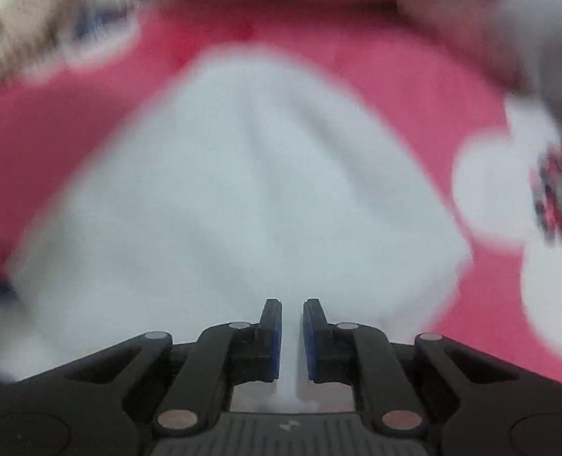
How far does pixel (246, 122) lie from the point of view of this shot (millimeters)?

275 millimeters

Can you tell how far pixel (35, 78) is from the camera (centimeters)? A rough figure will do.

37 centimeters

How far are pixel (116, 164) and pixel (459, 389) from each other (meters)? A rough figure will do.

0.26 meters

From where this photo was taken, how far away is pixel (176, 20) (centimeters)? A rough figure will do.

40 centimeters

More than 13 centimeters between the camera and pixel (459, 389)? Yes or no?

no

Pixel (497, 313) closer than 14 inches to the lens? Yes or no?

yes

